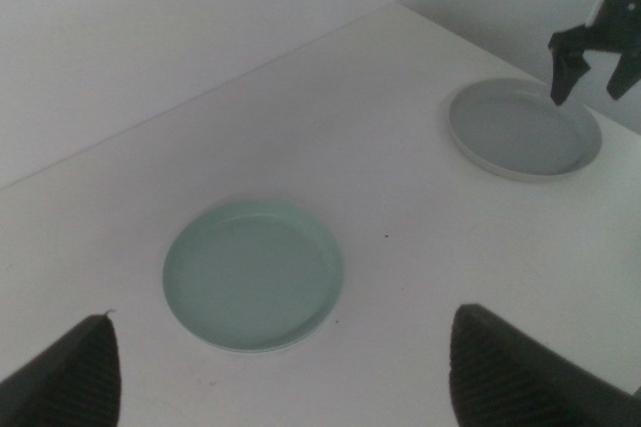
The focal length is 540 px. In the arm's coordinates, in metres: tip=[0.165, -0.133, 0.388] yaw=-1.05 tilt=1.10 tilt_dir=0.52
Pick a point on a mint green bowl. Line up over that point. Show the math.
Mint green bowl: at (252, 276)
Spot straight below the gripper: below the image
Gap right in the image ≈ -0.024 m
Gap up in the image ≈ 0.264 m
Image right, in the arm's axes = (cos(yaw), sin(yaw)) = (cos(-1.05), sin(-1.05)) = (0.498, -0.867)
Image up, in the arm's axes = (-sin(yaw), cos(yaw)) = (0.867, 0.498)
Move = gap right × image right + gap up × image up = -0.024 × (0.498, -0.867) + 0.264 × (0.867, 0.498) = (0.217, 0.152) m
New position = tip + move = (0.165, -0.133) + (0.217, 0.152) = (0.382, 0.019) m
Distance to move = √(0.217² + 0.152²) = 0.265 m
Lined up already (within 0.02 m)? 0.265 ≥ 0.02, so no
